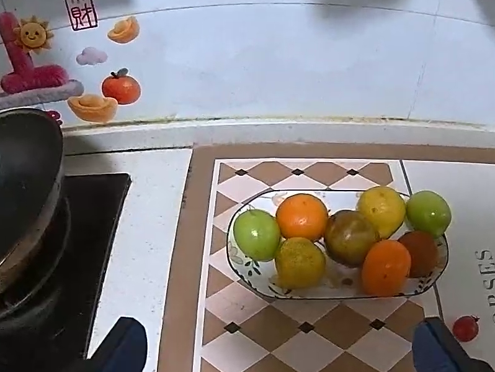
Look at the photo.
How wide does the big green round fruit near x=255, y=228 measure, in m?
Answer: 0.055 m wide.
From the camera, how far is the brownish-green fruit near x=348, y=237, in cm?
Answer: About 41.7 cm.
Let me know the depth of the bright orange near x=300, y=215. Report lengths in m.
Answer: 0.447 m.
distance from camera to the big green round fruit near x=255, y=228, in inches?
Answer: It's roughly 17.0 in from the lens.
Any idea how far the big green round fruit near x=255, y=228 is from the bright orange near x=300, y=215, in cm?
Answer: My estimate is 5.6 cm.
